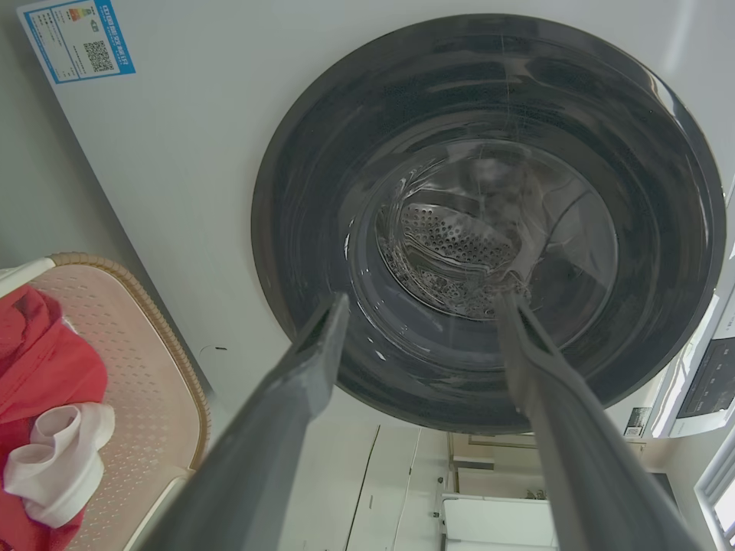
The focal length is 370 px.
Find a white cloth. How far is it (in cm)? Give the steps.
Pixel: (55, 467)
Edges: (31, 432), (98, 483)
Size in pixels = √((98 - 31)² + (483 - 432)²) = 84 px
True size ≈ 8.2 cm
Depth = focal length × true size / size in pixels = 370 × 8.2 / 84 = 36.1 cm
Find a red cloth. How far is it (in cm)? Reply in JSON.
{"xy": [14, 368], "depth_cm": 31.5}
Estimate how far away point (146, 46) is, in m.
0.34
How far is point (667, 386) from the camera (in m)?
0.46
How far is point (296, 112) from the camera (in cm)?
33.6
